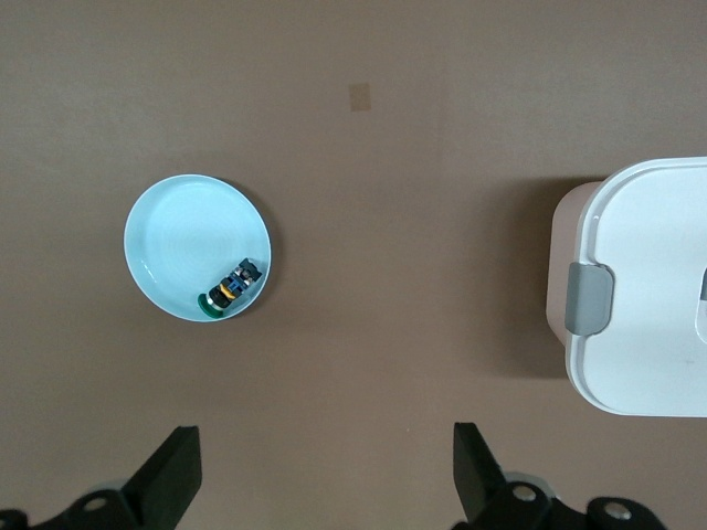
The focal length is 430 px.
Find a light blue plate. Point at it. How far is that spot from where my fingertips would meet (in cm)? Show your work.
Where the fingertips would meet: at (330, 431), depth ≈ 16.4 cm
Light blue plate: at (192, 226), depth ≈ 53.7 cm
Ahead = object depth - fingertip depth = 53.7 - 16.4 = 37.3 cm
Right of the fingertips ≈ -19.6 cm
Down from the fingertips ≈ -11.6 cm
Total distance = √(ahead² + right² + down²) = √(37.3² + (-19.6)² + (-11.6)²) = 43.7 cm
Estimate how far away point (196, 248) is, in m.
0.544
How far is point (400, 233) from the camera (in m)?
0.527
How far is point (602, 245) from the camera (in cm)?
36.6
